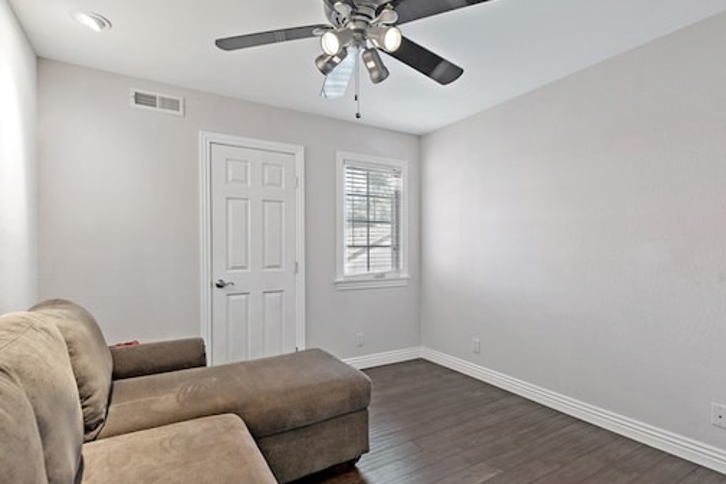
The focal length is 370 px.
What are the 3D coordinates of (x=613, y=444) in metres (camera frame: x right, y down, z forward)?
(1.59, 1.30, 2.35)

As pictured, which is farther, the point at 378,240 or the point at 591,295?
the point at 378,240

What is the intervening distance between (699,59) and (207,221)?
11.4ft

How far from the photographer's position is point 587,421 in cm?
266

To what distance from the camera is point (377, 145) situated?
404 centimetres

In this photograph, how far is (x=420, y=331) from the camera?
4.24 metres

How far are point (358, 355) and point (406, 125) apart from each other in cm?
247

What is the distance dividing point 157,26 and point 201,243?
1543 mm

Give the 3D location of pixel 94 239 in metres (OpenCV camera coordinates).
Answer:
(-1.98, -0.02, 2.68)

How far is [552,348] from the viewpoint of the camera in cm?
296

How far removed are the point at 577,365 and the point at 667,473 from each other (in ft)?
2.70

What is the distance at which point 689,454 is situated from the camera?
2190 mm

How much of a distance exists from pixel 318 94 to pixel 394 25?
1.72 m

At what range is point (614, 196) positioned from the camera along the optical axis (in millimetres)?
2625

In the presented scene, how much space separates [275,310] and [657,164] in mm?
3054

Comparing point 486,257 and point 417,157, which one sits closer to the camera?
point 486,257

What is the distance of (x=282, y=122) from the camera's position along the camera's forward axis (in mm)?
3477

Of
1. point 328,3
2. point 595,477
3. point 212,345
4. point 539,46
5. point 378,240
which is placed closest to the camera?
point 328,3

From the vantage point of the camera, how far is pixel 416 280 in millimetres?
4275

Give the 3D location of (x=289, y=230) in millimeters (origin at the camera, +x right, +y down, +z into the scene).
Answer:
(-693, -100, 3469)

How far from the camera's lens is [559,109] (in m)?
2.98

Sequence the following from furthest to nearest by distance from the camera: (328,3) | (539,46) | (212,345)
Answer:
(212,345), (539,46), (328,3)
